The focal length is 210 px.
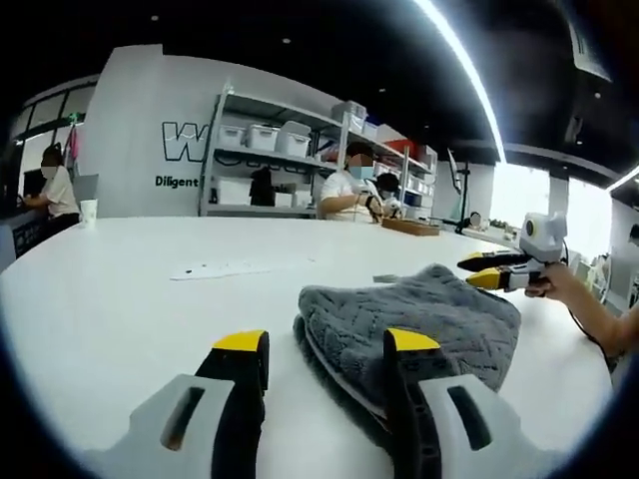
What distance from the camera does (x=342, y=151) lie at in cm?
240.9

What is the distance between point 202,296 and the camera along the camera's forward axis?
0.691ft

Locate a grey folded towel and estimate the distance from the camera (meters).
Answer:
(424, 314), 0.168 meters

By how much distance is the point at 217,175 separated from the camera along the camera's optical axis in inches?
85.69

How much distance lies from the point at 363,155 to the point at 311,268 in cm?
137.5

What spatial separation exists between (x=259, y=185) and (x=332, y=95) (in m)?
2.086

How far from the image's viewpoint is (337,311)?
15.9cm

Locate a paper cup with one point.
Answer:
(88, 212)

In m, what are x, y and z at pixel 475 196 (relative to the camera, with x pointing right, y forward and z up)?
(4.181, 4.598, 1.192)

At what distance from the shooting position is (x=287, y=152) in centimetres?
202.2

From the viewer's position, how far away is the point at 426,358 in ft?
0.243

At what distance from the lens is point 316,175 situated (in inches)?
117.30

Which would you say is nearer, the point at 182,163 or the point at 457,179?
the point at 457,179

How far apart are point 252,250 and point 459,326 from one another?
382 millimetres

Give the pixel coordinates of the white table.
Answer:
(120,309)

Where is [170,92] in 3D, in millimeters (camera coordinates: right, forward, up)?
(-1757, 1481, 1692)

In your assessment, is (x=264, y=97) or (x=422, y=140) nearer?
(x=264, y=97)

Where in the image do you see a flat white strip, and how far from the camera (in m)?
(220,269), 0.294 m

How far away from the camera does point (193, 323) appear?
0.160 m

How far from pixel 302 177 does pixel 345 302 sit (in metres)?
2.913

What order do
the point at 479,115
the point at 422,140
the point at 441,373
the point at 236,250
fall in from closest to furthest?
the point at 441,373 → the point at 236,250 → the point at 479,115 → the point at 422,140
